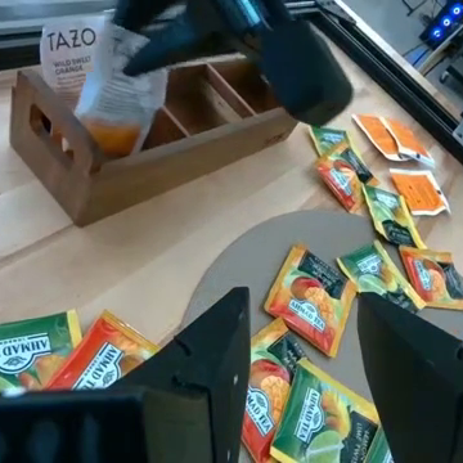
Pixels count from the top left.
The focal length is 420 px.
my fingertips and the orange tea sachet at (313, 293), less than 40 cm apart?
Yes.

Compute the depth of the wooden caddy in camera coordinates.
Roughly 23.5 cm from the viewpoint.

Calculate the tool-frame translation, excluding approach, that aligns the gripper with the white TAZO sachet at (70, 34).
12.7 cm to the left and 8.3 cm up.

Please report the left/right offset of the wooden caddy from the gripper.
11.6 cm to the left, roughly.

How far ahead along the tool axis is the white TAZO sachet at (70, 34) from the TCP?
Around 16.6 cm forward.

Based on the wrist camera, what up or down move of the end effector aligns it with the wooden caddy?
A correction of 0.7 cm up.

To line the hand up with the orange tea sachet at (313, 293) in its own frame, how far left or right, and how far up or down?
Shift 2.1 cm to the right and 9.8 cm down.

